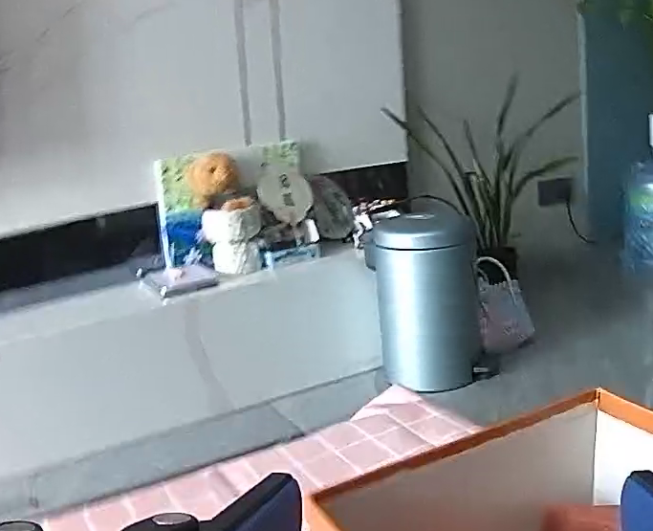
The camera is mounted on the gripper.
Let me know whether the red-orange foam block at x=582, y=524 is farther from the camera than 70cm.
Nope
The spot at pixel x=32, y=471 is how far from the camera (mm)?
1457mm
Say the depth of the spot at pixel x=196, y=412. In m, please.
1.62m
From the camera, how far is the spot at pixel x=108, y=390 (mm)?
1518mm
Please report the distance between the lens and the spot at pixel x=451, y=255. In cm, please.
161cm
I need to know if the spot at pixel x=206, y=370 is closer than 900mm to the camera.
Nope
